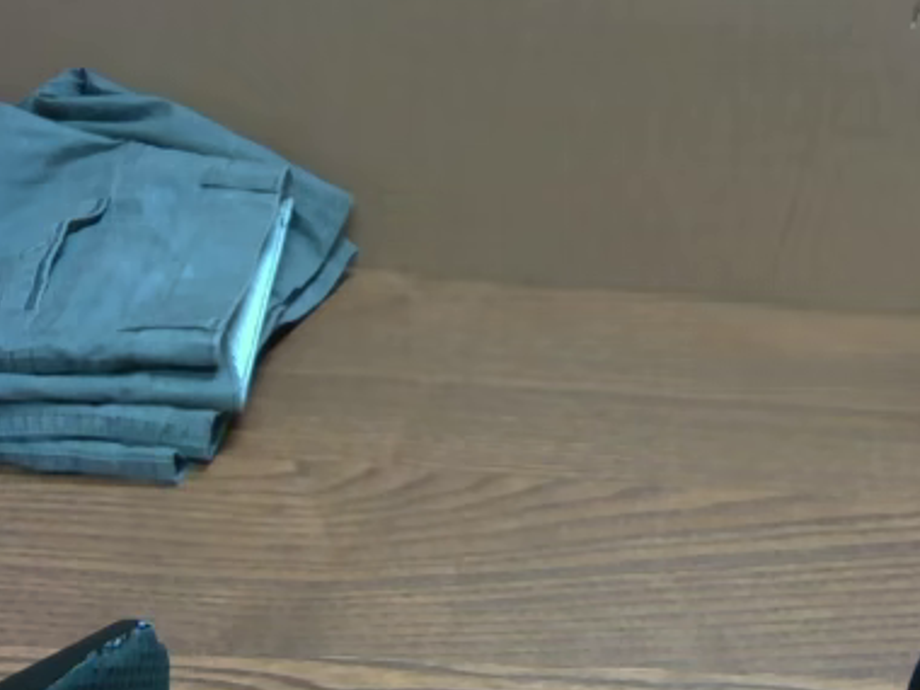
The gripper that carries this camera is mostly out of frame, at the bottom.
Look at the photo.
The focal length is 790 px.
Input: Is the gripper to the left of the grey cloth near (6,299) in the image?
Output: no
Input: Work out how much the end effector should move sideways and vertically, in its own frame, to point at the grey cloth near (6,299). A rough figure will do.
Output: left 26cm / down 6cm
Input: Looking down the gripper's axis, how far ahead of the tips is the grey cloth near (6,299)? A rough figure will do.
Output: 29cm
